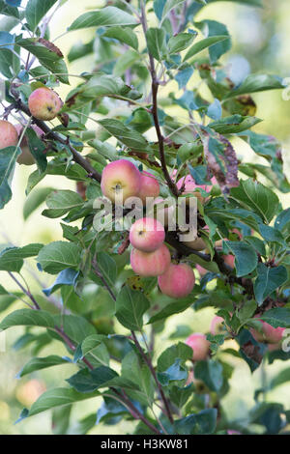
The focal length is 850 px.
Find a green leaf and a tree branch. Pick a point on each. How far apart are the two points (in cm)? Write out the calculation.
Green leaf: at (58, 399), depth ≈ 120.9 cm
Tree branch: at (56, 137), depth ≈ 108.0 cm
Offset in the image plane ≈ 35.8 cm
Depth offset = 120.9 − 108.0 = 12.9 cm
Straight-line distance = √(offset in the image plane² + depth offset²) = √(35.8² + 12.9²) = 38.1 cm
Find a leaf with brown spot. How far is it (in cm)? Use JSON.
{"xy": [221, 160], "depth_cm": 99.5}
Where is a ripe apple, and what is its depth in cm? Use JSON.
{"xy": [25, 146], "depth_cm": 113.1}
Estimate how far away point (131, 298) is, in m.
1.198
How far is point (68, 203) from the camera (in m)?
1.129
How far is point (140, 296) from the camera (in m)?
1.201
